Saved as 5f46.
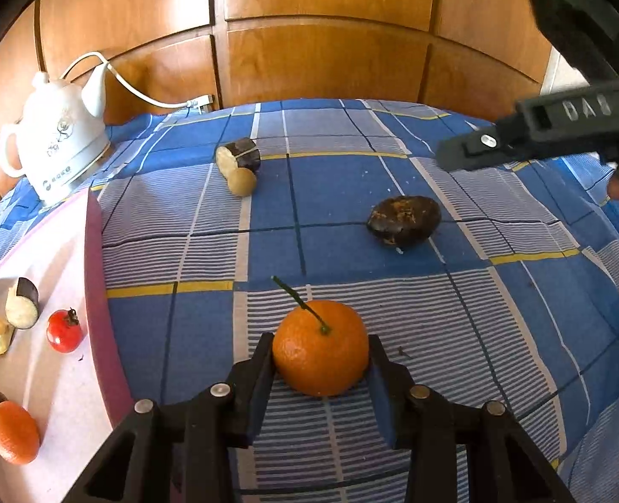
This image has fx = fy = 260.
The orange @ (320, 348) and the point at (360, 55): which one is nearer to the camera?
The closer one is the orange @ (320, 348).

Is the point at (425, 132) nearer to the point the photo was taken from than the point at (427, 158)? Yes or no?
no

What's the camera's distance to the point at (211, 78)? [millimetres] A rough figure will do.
It's roughly 363 millimeters from the lens.

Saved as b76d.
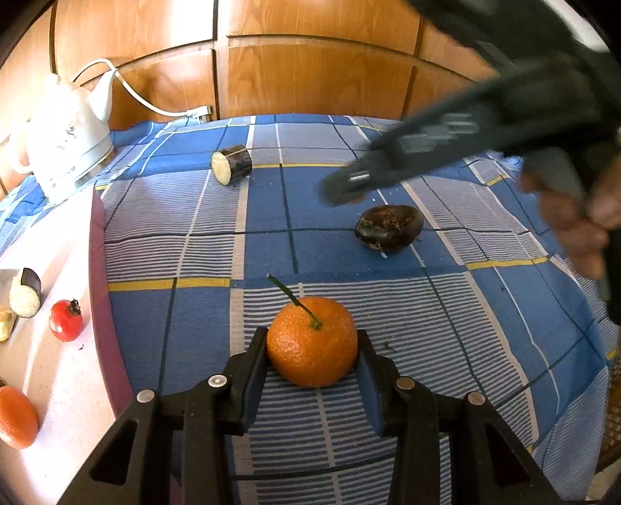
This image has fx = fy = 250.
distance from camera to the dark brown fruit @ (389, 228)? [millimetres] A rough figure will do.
The camera is 157 millimeters from the dark brown fruit @ (389, 228).

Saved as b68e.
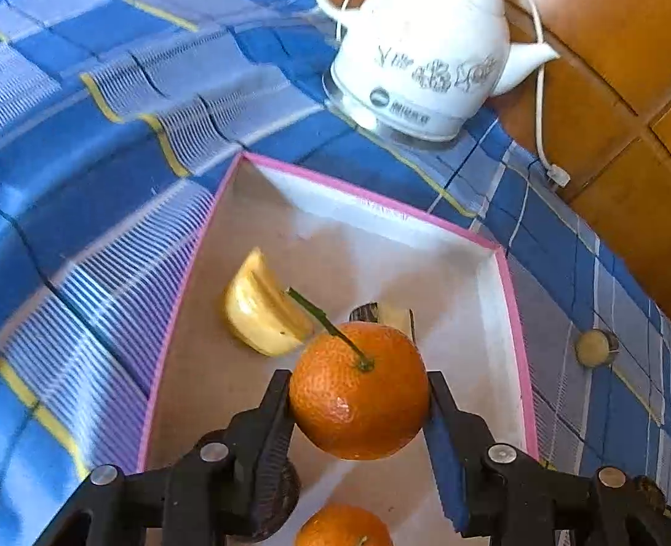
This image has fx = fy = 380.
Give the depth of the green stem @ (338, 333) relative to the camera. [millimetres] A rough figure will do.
Approximately 105 millimeters.

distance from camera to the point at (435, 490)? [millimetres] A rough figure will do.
Roughly 167 millimeters.

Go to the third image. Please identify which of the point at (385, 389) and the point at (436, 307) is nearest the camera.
I'd say the point at (385, 389).

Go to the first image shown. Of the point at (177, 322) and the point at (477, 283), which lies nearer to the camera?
It looks like the point at (177, 322) is nearer.

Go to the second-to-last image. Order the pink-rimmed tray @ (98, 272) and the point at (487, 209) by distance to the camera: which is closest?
That would be the pink-rimmed tray @ (98, 272).

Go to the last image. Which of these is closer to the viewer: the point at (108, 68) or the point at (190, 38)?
Looks like the point at (108, 68).

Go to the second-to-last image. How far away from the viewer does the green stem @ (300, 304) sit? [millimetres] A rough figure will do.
About 103 millimeters.

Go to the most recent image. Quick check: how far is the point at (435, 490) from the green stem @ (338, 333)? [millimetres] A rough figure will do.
~125 millimeters

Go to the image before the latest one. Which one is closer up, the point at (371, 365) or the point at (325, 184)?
Closer: the point at (371, 365)

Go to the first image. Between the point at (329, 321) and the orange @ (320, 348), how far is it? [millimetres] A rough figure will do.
About 12 millimeters.

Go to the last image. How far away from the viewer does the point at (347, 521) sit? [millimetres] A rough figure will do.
119 millimeters, roughly.

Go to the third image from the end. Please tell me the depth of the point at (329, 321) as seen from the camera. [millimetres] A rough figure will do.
99 millimeters.

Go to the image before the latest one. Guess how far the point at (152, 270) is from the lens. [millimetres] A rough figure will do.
I'd say 143 millimeters.

